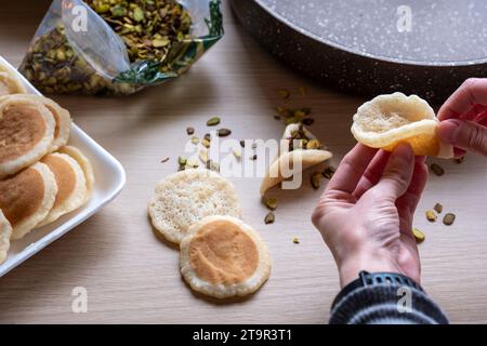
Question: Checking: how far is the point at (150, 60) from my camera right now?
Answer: Approximately 87.5 cm

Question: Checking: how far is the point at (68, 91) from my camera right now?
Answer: Approximately 88.6 cm

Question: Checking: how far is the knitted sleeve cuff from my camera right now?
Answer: Approximately 61.6 cm

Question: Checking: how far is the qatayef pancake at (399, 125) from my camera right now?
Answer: Approximately 73.1 cm

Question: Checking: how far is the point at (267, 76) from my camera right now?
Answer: Approximately 92.4 cm

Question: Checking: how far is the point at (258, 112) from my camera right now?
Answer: Approximately 89.3 cm

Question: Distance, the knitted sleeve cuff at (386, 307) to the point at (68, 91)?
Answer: Approximately 40.9 cm

